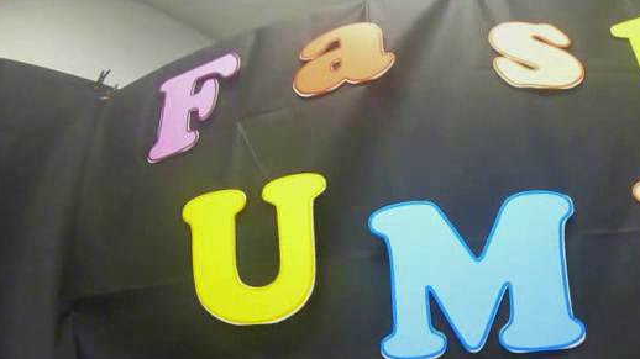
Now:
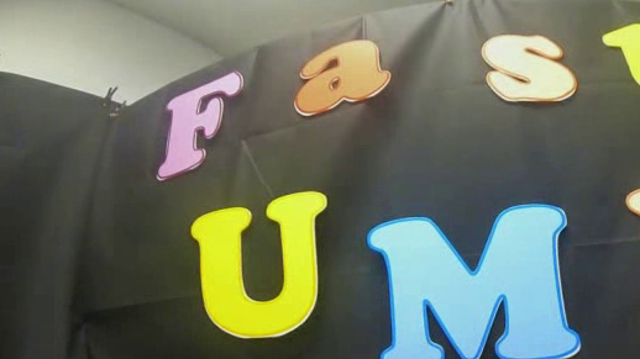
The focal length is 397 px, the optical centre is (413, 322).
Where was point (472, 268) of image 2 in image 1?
[477, 254]
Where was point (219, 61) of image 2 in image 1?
[215, 43]
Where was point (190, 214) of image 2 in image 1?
[182, 196]
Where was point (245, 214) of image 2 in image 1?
[239, 196]
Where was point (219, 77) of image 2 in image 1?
[215, 58]
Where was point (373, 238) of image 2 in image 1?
[375, 222]
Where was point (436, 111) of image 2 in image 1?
[441, 95]
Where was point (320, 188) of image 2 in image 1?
[319, 170]
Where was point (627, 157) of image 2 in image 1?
[634, 147]
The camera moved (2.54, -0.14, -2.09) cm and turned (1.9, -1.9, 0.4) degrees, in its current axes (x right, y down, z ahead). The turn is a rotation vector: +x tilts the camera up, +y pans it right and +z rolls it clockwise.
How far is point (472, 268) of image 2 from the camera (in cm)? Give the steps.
Match in image 1: (477, 254)
Lens distortion: too large to triangulate
Depth by eye ≈ 65.3 cm
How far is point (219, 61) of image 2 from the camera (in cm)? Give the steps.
Match in image 1: (215, 43)
Lens distortion: too large to triangulate
Depth by eye ≈ 73.9 cm
